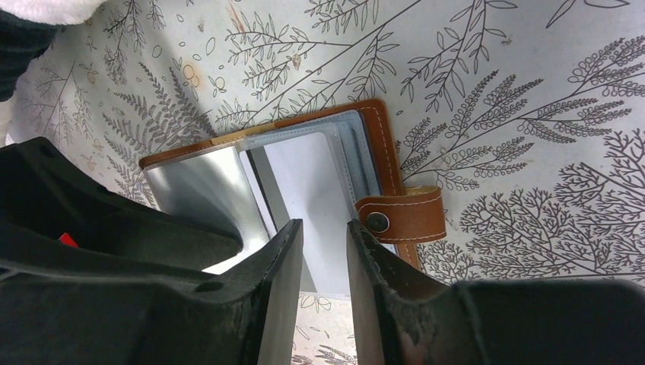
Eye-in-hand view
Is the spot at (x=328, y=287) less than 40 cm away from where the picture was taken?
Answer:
Yes
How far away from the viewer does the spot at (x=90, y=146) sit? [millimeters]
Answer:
276
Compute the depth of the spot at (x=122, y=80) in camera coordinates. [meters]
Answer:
0.221
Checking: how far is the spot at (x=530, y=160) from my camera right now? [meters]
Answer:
0.118
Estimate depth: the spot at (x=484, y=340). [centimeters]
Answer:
3.0
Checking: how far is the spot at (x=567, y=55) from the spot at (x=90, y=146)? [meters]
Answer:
0.326
